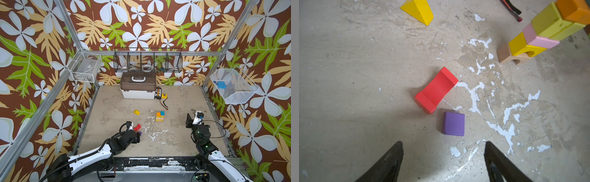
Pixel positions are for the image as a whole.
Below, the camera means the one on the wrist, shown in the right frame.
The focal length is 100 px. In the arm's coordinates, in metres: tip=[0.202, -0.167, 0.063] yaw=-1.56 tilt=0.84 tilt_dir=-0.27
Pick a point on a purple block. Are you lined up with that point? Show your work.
Purple block: at (453, 123)
Spot straight below the gripper: (431, 141)
Error right in the image ≈ 0.028 m
Error up in the image ≈ 0.023 m
Image right, in the arm's axes = (cos(yaw), sin(yaw)) = (cos(-1.56), sin(-1.56)) = (0.011, -1.000)
Image up, in the arm's axes = (-sin(yaw), cos(yaw)) = (1.000, 0.011)
Move = error right * image right + error up * image up = 0.028 * (0.011, -1.000) + 0.023 * (1.000, 0.011) = (0.023, -0.028) m
Target = tip + move = (0.202, -0.167) + (0.023, -0.028) = (0.225, -0.195) m
Distance to move = sqrt(0.023^2 + (-0.028)^2) = 0.036 m
Lined up (within 0.02 m)? 0.036 >= 0.02, so no
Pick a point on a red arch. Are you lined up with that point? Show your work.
Red arch: at (435, 89)
Spot straight below the gripper: (431, 141)
Error right in the image ≈ 0.002 m
Error up in the image ≈ 0.068 m
Image right, in the arm's axes = (cos(yaw), sin(yaw)) = (cos(-1.56), sin(-1.56)) = (0.011, -1.000)
Image up, in the arm's axes = (-sin(yaw), cos(yaw)) = (1.000, 0.011)
Move = error right * image right + error up * image up = 0.002 * (0.011, -1.000) + 0.068 * (1.000, 0.011) = (0.068, -0.001) m
Target = tip + move = (0.202, -0.167) + (0.068, -0.001) = (0.270, -0.168) m
Distance to move = sqrt(0.068^2 + (-0.001)^2) = 0.068 m
Lined up (within 0.02 m)? 0.068 >= 0.02, so no
